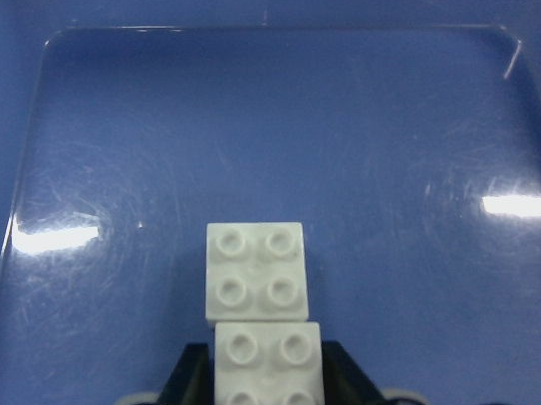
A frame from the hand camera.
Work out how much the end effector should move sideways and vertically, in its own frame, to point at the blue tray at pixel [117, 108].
0.06 m left / 0.09 m up
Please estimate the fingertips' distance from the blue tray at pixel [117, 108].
0.12 m
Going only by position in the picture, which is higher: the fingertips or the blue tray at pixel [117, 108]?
the blue tray at pixel [117, 108]
